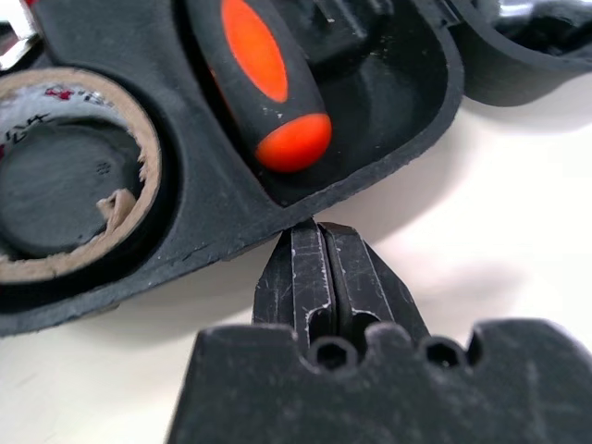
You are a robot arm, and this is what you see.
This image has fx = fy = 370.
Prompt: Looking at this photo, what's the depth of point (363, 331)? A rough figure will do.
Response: approximately 6 cm

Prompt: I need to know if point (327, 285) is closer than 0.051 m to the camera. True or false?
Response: false

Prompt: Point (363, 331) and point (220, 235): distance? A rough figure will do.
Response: approximately 5 cm

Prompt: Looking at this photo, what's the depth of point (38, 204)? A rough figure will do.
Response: approximately 10 cm

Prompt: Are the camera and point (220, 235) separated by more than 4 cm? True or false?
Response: true

